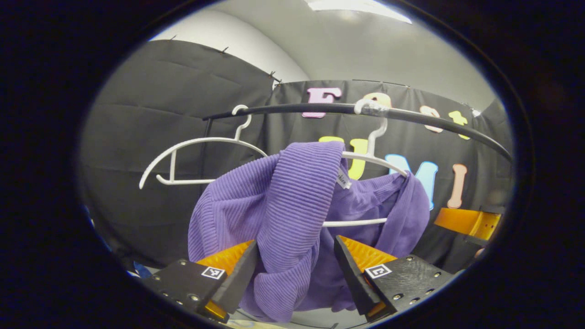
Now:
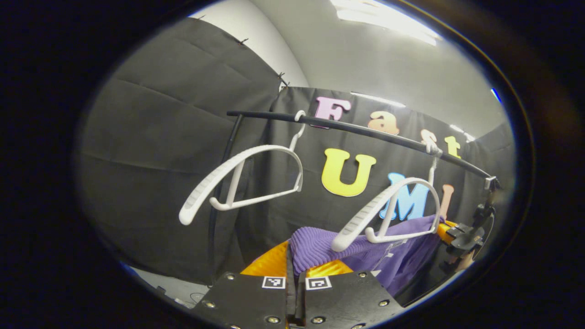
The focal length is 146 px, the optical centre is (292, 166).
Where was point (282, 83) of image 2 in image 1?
[275, 81]
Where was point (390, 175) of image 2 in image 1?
[387, 157]
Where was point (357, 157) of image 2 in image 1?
[351, 142]
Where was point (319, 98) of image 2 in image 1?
[309, 90]
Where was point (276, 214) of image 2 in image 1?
hidden
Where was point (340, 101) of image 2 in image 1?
[330, 89]
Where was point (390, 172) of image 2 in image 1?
[387, 154]
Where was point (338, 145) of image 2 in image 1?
[332, 132]
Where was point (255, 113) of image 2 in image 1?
[217, 115]
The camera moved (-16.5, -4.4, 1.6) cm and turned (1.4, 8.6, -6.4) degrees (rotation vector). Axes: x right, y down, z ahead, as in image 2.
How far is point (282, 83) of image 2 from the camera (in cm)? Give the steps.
Same point in image 1: (275, 81)
Lens distortion: too large to triangulate
Depth by eye: about 132.3 cm
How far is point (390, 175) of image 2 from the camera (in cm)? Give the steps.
Same point in image 1: (387, 157)
Lens distortion: too large to triangulate
Depth by eye: about 73.4 cm
